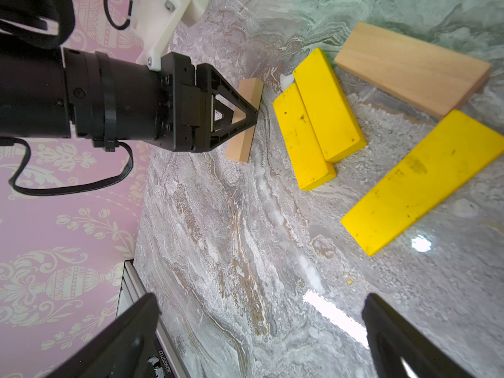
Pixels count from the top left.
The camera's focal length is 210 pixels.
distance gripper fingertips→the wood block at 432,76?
15 centimeters
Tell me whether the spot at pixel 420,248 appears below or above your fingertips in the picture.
above
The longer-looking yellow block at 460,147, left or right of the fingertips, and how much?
right 11 centimeters
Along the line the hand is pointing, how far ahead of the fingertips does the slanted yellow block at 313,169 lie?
10 centimeters
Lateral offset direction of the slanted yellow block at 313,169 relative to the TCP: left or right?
right
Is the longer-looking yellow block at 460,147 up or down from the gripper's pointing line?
up
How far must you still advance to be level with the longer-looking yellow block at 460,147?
5 centimeters
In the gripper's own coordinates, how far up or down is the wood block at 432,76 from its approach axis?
up 9 centimeters
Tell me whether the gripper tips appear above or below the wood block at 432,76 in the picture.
below
